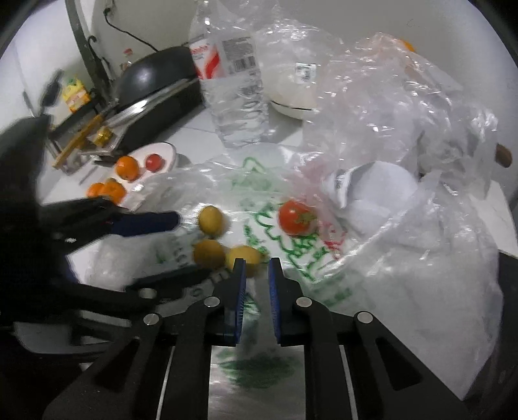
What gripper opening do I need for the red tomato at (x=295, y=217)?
31 millimeters.
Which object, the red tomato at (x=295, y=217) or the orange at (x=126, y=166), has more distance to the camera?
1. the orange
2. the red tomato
1
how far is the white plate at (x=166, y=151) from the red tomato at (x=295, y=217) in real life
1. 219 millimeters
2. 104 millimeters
1
